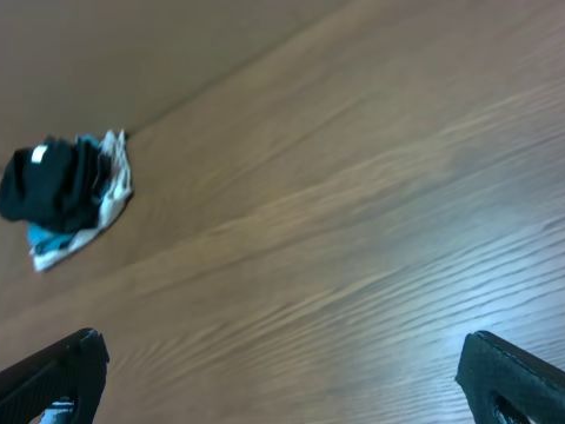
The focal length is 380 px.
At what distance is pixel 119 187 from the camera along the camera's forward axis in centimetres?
80.4

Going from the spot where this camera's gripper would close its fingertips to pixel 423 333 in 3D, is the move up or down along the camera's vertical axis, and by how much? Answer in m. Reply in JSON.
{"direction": "down", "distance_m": 0.092}

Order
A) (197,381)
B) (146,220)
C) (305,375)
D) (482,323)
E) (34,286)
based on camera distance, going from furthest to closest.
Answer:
(34,286) → (146,220) → (197,381) → (305,375) → (482,323)

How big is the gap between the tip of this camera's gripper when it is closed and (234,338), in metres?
0.449

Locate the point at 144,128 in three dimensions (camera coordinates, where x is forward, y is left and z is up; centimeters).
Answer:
(93.5, 34.0, 20.4)

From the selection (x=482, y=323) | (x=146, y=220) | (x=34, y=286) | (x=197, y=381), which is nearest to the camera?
(x=482, y=323)

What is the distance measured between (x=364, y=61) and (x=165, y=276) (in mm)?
487

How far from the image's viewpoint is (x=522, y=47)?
1.564 ft

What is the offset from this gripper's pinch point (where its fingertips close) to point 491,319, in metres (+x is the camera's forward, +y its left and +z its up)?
(0.272, -0.202, -0.070)

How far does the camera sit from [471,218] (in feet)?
1.374

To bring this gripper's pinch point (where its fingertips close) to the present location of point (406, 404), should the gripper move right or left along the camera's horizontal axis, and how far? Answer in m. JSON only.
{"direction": "right", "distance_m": 0.123}

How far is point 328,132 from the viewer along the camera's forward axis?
0.593m

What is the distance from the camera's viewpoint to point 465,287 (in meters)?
0.391

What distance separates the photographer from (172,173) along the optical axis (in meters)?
0.778

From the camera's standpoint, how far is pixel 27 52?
2.467 feet

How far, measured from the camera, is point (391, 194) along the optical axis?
48.6cm

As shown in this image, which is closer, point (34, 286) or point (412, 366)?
point (412, 366)

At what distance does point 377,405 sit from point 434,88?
0.406m

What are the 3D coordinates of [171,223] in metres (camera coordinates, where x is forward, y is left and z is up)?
(0.708, 0.206, -0.021)

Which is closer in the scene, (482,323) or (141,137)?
(482,323)

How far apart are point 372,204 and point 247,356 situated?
0.836 ft

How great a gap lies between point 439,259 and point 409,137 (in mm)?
178

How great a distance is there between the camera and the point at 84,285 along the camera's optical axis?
2.545 ft

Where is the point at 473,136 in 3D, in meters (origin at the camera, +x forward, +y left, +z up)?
(0.460, -0.232, 0.092)

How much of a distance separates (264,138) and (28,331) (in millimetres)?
657

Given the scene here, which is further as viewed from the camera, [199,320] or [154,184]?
[154,184]

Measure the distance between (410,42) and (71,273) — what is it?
2.626ft
